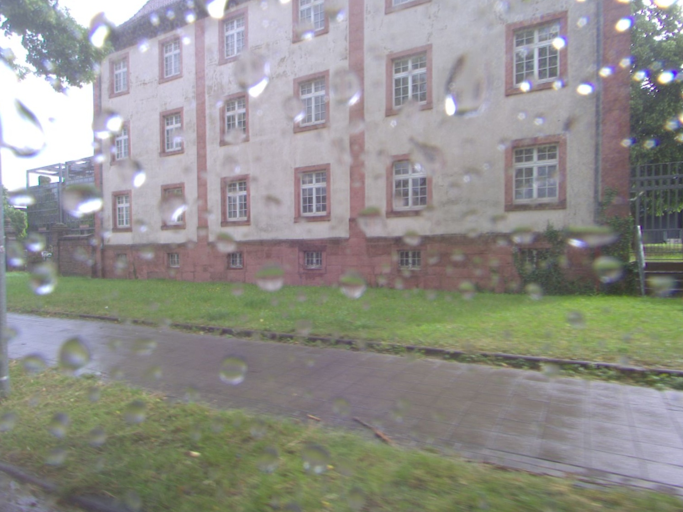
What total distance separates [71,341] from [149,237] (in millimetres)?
15354

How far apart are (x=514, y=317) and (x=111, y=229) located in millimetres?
20964

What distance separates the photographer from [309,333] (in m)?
6.82

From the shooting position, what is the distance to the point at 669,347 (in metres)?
5.63

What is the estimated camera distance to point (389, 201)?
1552 centimetres

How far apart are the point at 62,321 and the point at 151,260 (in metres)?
12.5

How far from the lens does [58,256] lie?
24309 millimetres

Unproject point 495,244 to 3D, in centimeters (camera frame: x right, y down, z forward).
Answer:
(460, -32, 1396)

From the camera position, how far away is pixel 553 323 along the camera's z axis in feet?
24.5

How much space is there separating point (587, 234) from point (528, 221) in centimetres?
150

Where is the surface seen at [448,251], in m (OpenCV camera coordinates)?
(3.36, -0.14, 14.60)

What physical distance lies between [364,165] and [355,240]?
8.37ft

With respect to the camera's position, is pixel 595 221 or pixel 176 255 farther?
pixel 176 255

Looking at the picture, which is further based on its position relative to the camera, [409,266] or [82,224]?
[82,224]

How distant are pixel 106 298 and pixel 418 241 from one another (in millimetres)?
9617

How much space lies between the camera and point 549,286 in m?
13.3

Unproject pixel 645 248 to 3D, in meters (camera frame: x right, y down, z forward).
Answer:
(7.90, -0.20, 12.43)

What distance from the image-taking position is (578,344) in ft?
19.2

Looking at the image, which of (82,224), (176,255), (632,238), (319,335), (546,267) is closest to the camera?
(319,335)

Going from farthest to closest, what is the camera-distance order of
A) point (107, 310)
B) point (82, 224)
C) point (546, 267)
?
point (82, 224) > point (546, 267) > point (107, 310)

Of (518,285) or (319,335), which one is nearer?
(319,335)

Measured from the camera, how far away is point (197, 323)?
7803 mm

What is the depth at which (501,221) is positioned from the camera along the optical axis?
13917 millimetres
